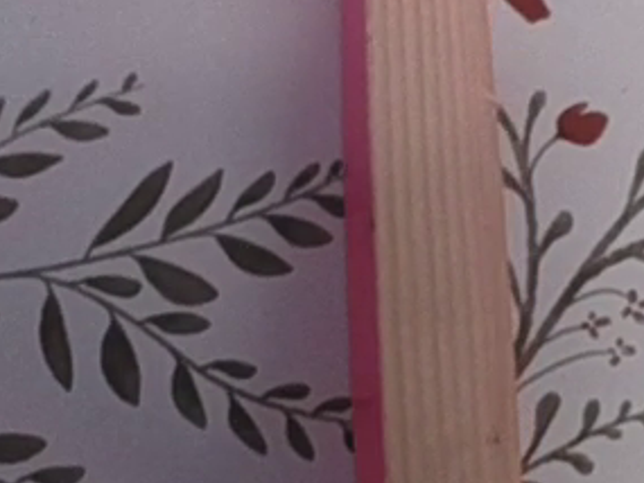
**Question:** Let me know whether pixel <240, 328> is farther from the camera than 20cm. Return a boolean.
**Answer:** False

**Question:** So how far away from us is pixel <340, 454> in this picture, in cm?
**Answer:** Roughly 9.8cm.

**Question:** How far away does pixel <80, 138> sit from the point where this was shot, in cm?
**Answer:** Roughly 10.4cm.

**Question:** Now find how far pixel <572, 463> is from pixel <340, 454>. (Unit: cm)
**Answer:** Roughly 3.4cm.

